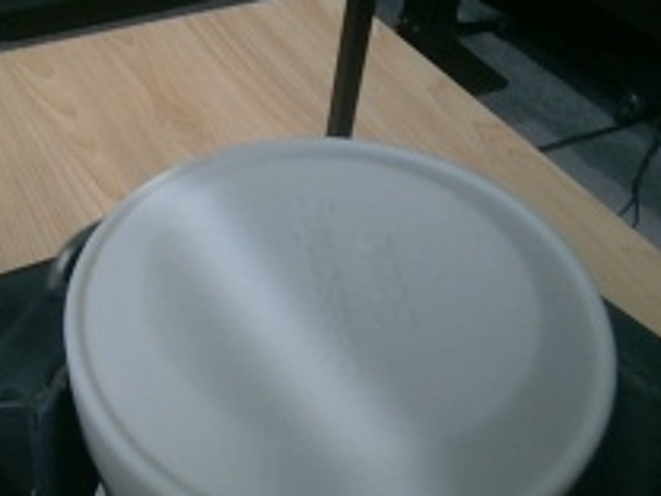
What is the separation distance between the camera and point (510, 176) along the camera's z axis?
1.397 ft

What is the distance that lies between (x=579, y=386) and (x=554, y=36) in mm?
1612

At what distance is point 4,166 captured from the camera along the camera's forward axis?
375mm

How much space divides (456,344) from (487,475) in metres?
0.01

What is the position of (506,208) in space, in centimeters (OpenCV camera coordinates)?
(2.1, -0.5, 8.7)

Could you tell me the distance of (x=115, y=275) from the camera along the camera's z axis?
0.241ft

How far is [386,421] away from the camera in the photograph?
0.07 m

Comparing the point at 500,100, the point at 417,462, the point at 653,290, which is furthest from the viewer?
the point at 500,100

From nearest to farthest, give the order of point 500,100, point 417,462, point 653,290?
1. point 417,462
2. point 653,290
3. point 500,100

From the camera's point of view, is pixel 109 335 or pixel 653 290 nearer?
pixel 109 335

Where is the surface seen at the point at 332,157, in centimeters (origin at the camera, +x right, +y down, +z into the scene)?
(0.0, -1.2, 9.1)

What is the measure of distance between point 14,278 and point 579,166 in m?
1.27

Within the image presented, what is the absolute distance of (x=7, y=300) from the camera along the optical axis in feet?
0.97

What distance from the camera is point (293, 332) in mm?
72

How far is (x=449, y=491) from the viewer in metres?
0.06

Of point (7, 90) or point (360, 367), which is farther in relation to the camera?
point (7, 90)

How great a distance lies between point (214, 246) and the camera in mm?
78

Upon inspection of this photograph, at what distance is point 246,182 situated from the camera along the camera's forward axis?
8.6cm

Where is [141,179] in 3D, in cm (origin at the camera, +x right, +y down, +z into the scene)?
(-10.7, -3.8, 38.1)

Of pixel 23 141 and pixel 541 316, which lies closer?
pixel 541 316

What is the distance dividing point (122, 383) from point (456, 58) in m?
1.64

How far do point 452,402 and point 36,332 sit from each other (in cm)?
4.8

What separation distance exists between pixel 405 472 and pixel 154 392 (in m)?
0.02
